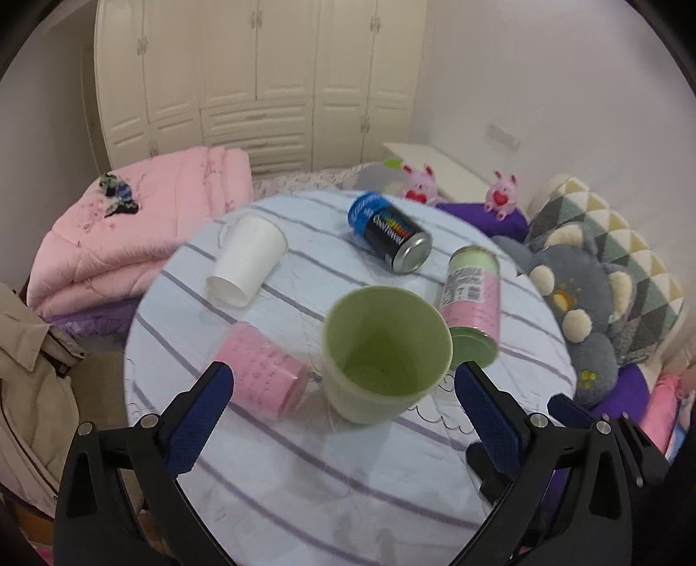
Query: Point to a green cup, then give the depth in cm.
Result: [385, 355], 22 cm
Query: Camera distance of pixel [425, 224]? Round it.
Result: approx. 42 cm
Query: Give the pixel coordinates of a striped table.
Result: [304, 469]
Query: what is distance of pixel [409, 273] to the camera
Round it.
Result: approx. 34 cm
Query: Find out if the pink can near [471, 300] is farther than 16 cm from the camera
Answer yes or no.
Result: yes
